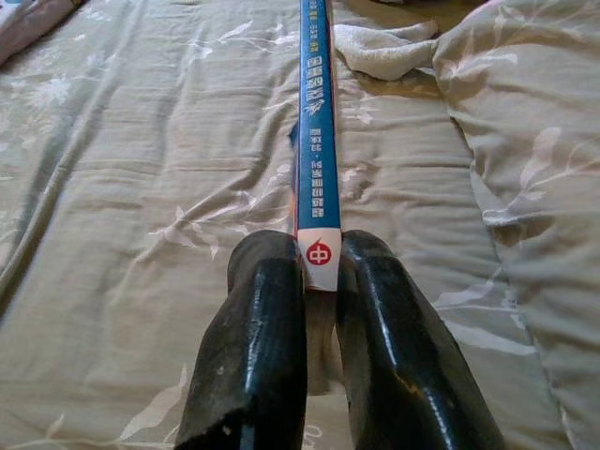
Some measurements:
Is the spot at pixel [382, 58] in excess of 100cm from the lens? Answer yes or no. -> No.
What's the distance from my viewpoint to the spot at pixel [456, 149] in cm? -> 42.6
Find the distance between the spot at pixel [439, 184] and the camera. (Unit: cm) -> 40.3
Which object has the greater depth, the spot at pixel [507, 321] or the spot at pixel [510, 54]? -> spot at pixel [510, 54]
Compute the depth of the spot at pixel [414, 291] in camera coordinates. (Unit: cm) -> 7.1
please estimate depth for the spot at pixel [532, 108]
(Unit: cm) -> 33.2
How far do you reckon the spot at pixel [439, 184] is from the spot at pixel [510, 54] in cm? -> 14.6
